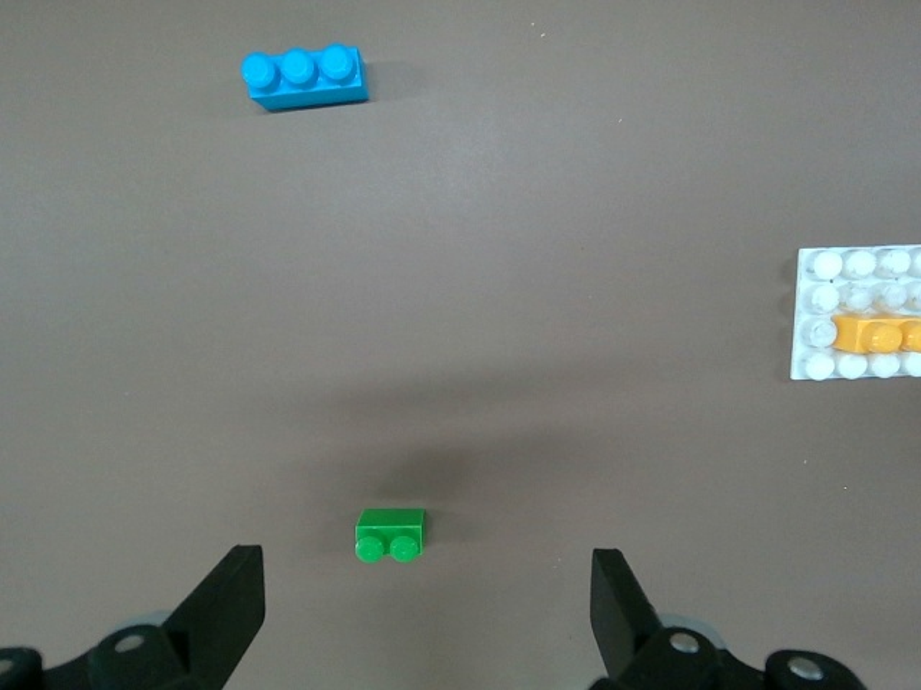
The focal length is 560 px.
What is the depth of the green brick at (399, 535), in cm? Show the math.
Real span ≈ 6.4 cm
Endpoints: (356, 535), (423, 535)
Span in pixels = 423 - 356 = 67 px
Depth = focal length × real span / span in pixels = 560 × 6.4 / 67 = 53.5 cm
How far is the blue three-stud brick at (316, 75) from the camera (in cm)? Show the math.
Real span ≈ 9.7 cm
Endpoints: (246, 83), (365, 70)
Span in pixels = √((365 - 246)² + (83 - 70)²) = 120 px
Depth = focal length × real span / span in pixels = 560 × 9.7 / 120 = 45.3 cm
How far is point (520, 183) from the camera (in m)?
0.513
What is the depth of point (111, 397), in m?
0.541
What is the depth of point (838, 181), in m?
0.517
